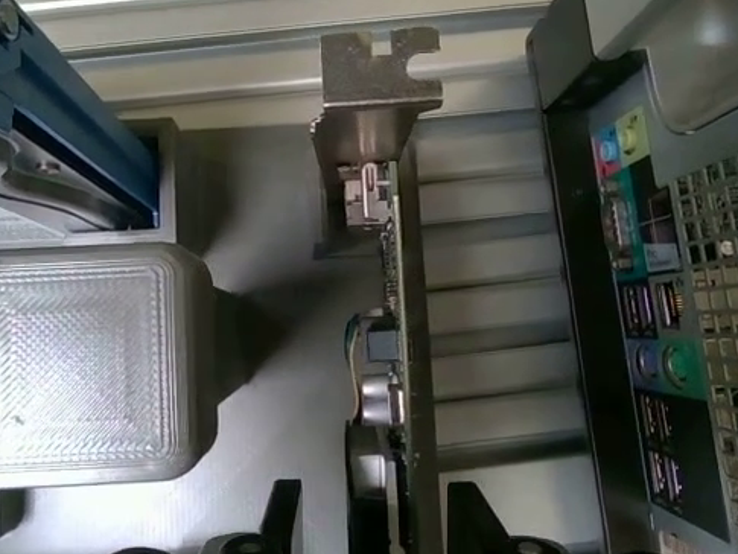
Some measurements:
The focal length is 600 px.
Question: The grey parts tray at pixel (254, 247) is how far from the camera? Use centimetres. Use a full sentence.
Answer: Looking through the camera, the grey parts tray at pixel (254, 247) is about 21.1 centimetres away.

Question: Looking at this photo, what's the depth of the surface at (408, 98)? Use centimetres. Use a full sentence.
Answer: Looking through the camera, the surface at (408, 98) is about 9.5 centimetres away.

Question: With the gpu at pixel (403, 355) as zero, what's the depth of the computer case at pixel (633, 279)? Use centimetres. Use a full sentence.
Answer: From the viewpoint, the computer case at pixel (633, 279) is farther than the gpu at pixel (403, 355) by approximately 6.3 centimetres.

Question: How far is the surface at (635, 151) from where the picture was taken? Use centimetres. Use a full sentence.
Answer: The distance from the camera to the surface at (635, 151) comes out to 18.6 centimetres.

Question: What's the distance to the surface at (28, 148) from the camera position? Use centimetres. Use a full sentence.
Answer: The surface at (28, 148) appears at a camera distance of 11.0 centimetres.

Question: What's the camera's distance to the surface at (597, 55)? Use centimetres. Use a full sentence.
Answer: From the look of it, the surface at (597, 55) is 17.4 centimetres from the camera.

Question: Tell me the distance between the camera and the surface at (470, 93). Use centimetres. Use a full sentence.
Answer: The camera depth at the surface at (470, 93) is 22.7 centimetres.

